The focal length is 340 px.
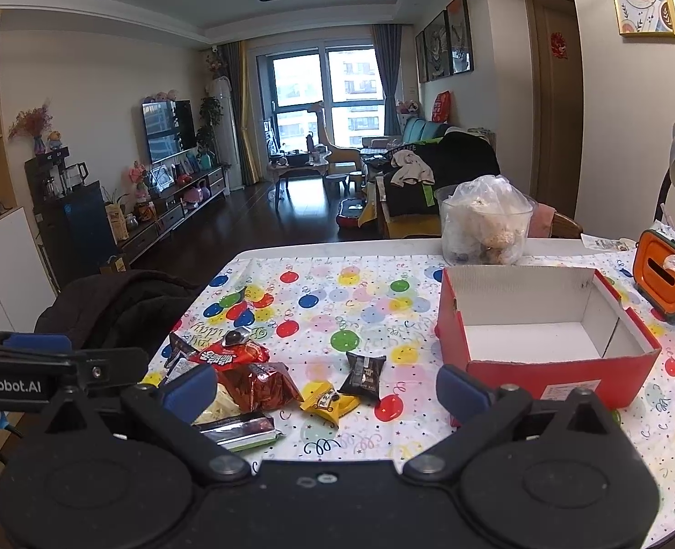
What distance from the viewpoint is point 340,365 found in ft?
1.555

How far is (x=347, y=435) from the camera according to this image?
1.217ft

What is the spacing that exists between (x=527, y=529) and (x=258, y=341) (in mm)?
538

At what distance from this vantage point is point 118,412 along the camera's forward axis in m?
0.069

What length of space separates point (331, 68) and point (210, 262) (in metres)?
3.609

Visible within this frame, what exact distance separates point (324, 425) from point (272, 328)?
0.750 feet

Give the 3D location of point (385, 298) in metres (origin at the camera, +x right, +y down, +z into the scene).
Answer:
(0.090, 0.045, 0.627)

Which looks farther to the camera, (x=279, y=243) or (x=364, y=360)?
(x=279, y=243)

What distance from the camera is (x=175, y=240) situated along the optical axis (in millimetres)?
3156

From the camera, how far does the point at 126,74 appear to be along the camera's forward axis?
254.7 cm

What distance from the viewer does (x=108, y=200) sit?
99.48 inches

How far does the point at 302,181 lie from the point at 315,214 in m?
1.445

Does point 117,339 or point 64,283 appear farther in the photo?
point 64,283

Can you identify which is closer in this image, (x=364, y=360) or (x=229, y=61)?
(x=364, y=360)

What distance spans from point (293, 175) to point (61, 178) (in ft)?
8.119

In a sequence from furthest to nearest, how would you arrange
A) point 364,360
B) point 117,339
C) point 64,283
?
point 64,283 > point 117,339 > point 364,360

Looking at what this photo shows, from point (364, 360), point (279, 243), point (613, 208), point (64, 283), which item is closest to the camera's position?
point (364, 360)

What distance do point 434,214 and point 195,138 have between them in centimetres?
351.6

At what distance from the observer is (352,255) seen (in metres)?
0.804

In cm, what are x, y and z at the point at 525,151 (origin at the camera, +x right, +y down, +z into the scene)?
(134.4, -88.6, 204.8)

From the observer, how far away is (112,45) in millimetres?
2206

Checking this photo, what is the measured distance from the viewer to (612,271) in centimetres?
63.2

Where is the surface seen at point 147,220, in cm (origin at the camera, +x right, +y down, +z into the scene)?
(-175.7, -51.4, 279.1)
